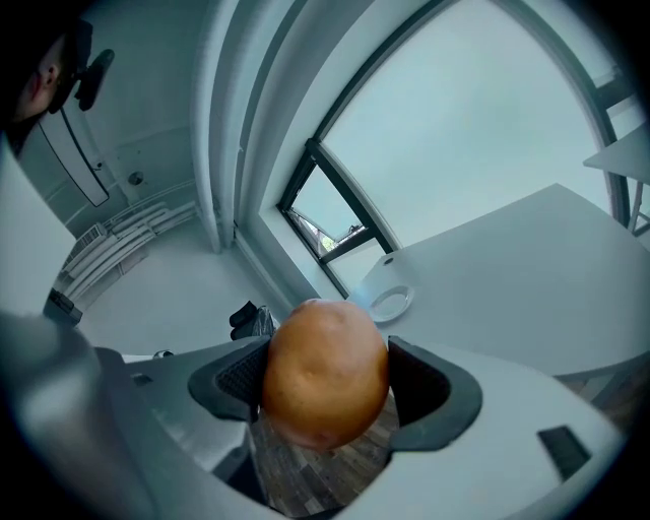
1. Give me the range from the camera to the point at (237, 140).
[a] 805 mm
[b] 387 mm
a
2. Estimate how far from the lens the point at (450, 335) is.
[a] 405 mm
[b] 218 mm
b
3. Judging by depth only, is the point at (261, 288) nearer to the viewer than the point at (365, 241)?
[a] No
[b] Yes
a
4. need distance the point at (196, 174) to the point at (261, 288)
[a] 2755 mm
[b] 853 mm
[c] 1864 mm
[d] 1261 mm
c
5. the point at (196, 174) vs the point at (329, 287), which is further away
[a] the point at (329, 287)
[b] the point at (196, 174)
a
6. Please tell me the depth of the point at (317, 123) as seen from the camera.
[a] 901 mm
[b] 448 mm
a
